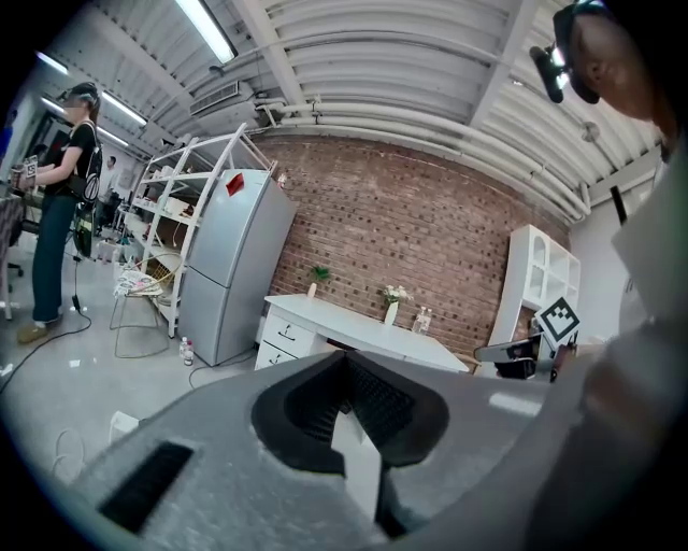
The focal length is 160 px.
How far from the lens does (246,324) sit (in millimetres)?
1238

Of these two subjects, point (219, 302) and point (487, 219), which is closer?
point (219, 302)

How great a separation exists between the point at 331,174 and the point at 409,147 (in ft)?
2.856

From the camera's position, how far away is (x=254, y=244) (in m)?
1.069

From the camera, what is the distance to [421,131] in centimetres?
113.4

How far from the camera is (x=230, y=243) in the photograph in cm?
93.2

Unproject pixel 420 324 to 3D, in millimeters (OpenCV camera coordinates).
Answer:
(628, 425, 1220)

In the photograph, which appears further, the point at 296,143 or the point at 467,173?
the point at 296,143

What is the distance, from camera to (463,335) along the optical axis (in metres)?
1.210

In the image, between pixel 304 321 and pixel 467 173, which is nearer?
pixel 304 321

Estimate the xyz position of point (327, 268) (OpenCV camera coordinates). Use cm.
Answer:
(-14.0, -3.1, 142.7)

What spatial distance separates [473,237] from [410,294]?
0.818 m

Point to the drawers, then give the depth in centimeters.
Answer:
(282,342), 90.1 centimeters

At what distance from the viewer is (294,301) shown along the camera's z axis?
103.4 cm

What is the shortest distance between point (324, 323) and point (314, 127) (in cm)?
188.7

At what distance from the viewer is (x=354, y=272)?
139.2 centimetres

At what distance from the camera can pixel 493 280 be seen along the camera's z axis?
120.3cm

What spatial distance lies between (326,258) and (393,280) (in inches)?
24.17

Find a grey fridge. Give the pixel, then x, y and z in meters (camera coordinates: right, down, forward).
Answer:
(232, 263), at (-0.701, -0.056, 0.924)
